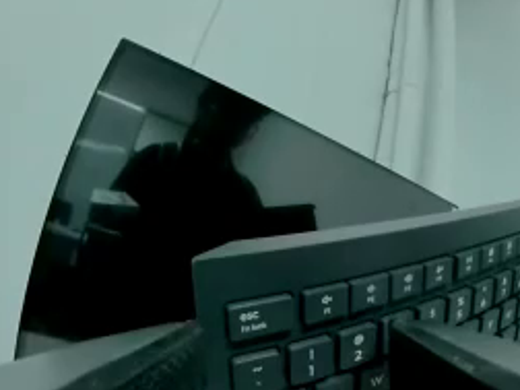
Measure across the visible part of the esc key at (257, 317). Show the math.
Actual size ≈ 2.0 cm
Opposite edges: (227, 324), (292, 311)
Apparent size = √((292 − 227)² + (324 − 311)²) = 66 px
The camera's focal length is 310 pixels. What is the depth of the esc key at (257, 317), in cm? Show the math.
Depth = focal length × actual size / apparent size = 310 × 2.0 / 66 = 9.4 cm
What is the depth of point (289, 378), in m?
0.088
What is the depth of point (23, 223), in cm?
36.2
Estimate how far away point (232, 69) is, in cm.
59.9
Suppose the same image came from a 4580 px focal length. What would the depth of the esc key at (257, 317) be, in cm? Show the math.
Depth = focal length × actual size / apparent size = 4580 × 2.0 / 66 = 138.8 cm
